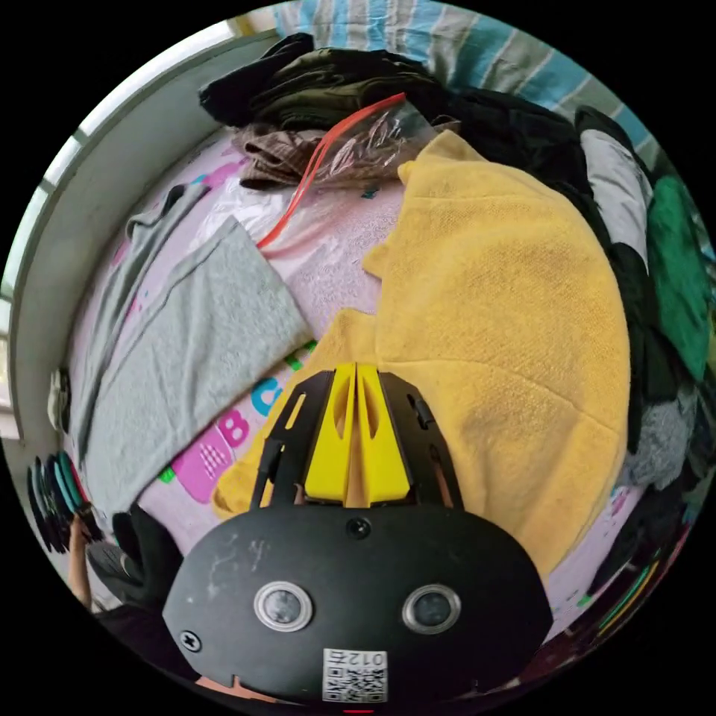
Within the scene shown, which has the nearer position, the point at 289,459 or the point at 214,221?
the point at 289,459

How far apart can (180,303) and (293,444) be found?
316mm

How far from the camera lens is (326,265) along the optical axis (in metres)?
0.242

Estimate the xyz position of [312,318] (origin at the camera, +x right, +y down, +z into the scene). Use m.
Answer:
(-0.055, -0.053, 0.234)

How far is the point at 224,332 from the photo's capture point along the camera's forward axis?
0.725ft

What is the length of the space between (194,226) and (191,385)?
0.340 metres

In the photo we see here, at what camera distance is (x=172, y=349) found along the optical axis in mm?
237

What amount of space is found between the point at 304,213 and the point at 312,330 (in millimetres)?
187

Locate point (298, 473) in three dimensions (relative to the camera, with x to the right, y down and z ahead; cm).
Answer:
(-2.0, 3.6, 6.2)

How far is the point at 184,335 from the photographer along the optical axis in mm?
234

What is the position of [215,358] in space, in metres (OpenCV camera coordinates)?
(-0.176, -0.007, 0.220)

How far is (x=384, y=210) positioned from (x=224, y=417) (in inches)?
13.87

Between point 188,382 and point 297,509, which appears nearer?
point 297,509

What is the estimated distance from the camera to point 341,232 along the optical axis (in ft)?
0.806

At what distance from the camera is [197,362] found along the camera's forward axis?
0.745 ft

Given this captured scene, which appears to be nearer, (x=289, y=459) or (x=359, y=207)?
(x=289, y=459)

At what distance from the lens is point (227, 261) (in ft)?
0.777

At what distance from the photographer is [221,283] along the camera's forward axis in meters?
0.232

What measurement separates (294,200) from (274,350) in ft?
0.693

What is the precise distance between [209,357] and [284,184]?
1.027 ft

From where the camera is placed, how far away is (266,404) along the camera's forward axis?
0.229m
